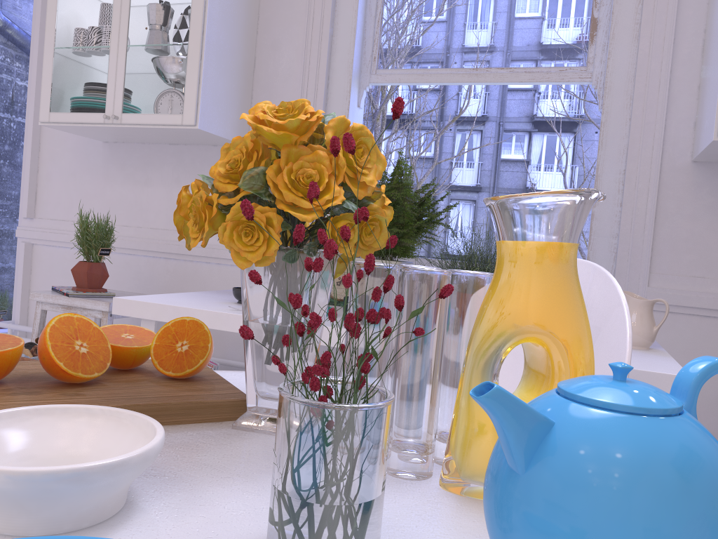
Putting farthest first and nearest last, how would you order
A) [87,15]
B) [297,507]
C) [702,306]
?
[87,15], [702,306], [297,507]

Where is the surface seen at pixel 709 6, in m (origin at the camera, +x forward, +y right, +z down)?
(2.16, 1.22, -0.91)

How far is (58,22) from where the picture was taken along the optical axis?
2.67m

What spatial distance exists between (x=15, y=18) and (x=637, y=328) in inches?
164

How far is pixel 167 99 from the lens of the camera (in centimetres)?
248

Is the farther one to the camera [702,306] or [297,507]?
[702,306]

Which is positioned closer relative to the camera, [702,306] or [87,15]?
[702,306]

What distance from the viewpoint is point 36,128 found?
3.19m

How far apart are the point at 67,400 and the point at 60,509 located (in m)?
0.24

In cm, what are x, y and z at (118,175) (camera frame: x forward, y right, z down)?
(305, -118, -46)

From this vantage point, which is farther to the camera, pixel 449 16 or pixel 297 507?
pixel 449 16

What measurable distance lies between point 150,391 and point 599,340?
720mm

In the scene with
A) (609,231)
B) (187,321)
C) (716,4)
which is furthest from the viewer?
(609,231)

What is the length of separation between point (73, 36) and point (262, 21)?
0.80 meters

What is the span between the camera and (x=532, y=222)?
51 centimetres

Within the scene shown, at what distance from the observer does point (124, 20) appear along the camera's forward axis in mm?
2553

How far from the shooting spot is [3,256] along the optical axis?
4.07 m

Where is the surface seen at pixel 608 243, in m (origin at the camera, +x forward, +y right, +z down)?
(2.33, 0.94, -0.10)

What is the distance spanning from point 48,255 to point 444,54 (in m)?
2.22

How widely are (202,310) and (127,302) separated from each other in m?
0.25

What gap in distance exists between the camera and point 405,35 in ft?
8.90

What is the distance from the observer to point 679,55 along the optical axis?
2220 millimetres

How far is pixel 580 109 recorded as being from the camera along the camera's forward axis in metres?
5.48
